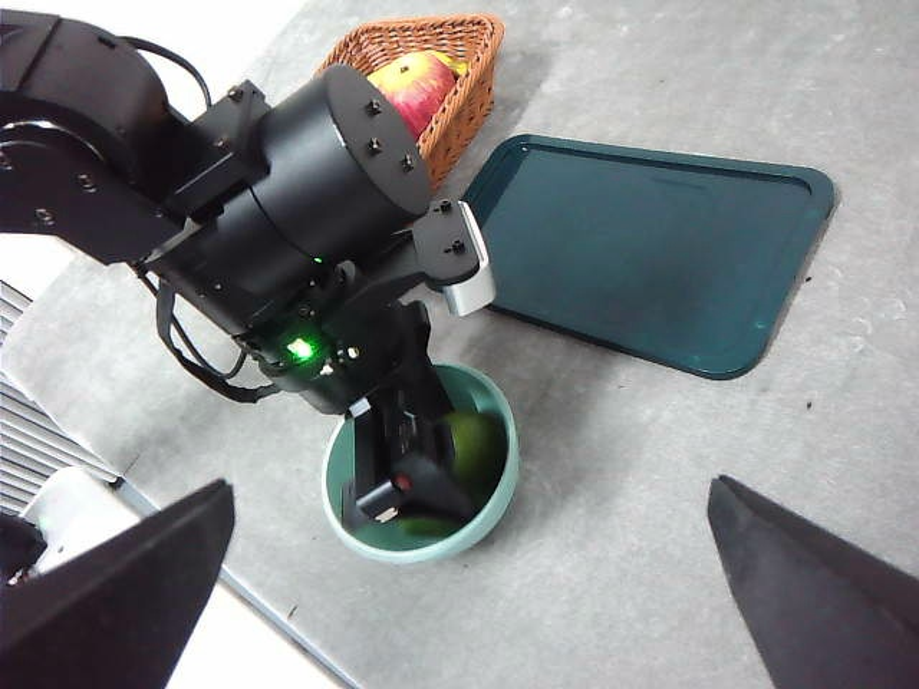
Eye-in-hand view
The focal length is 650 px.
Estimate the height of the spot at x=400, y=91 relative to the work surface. Roughly 7.2 cm
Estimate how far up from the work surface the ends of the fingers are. Roughly 24.8 cm
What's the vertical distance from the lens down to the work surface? Roughly 35.9 cm
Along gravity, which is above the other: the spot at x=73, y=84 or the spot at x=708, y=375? The spot at x=73, y=84
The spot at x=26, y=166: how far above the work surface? Roughly 28.1 cm
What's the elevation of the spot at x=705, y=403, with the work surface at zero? Roughly 0.0 cm
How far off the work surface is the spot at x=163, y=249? Roughly 22.9 cm
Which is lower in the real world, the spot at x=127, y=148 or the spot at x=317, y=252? The spot at x=317, y=252
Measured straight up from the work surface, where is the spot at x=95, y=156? Roughly 27.2 cm
